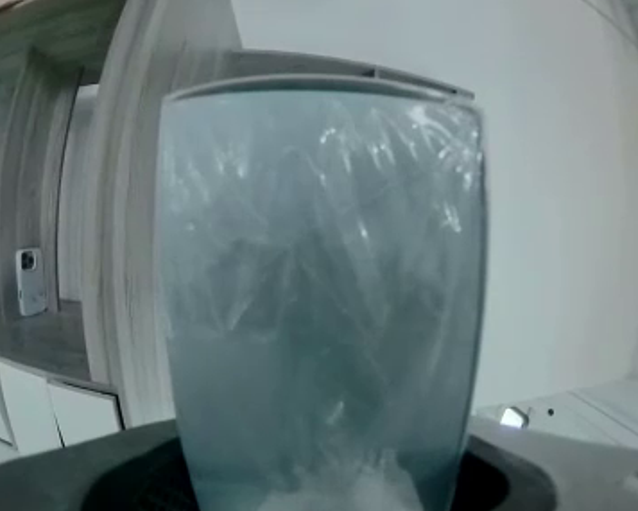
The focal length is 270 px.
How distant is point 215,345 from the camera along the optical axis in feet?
0.208

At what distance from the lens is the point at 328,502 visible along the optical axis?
64mm

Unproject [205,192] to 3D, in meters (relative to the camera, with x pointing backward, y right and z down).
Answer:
(-0.064, -0.028, -0.016)

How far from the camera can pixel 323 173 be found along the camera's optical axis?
0.211 ft

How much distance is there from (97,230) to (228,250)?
1.066ft

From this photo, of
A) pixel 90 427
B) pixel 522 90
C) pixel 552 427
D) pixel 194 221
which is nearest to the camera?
pixel 194 221

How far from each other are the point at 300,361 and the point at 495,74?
3.499ft

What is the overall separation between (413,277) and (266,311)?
0.122 ft

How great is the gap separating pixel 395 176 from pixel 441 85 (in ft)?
2.300

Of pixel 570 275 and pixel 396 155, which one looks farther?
pixel 570 275

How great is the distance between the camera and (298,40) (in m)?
0.647

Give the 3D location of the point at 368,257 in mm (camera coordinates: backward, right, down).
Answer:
(-65, 12, 0)

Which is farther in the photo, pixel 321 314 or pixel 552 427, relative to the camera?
pixel 552 427

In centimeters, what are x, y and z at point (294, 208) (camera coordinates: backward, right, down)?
(-6.4, -0.6, -1.1)

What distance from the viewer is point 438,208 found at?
65 millimetres

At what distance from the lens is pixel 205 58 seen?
400mm

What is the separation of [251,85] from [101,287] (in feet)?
1.125

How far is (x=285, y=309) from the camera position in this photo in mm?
64

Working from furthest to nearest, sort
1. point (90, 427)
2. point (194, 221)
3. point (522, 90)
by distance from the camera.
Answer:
point (522, 90), point (90, 427), point (194, 221)

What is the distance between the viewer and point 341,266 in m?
0.064

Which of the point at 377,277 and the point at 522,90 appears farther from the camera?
the point at 522,90

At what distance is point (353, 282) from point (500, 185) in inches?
35.29

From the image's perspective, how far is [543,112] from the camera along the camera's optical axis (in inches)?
28.98
